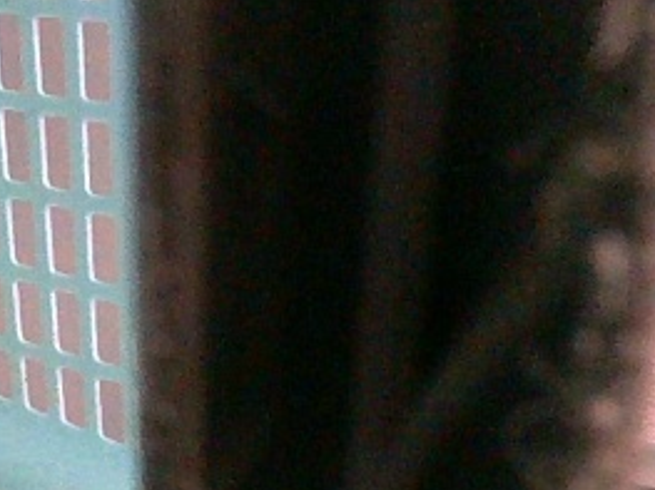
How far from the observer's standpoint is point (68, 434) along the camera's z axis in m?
0.30

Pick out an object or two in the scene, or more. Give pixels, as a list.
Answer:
- brown handle (429,309)

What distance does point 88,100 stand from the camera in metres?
0.27

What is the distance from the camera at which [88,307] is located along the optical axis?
28.7 centimetres

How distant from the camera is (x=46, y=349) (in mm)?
299

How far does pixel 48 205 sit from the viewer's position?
0.28 metres
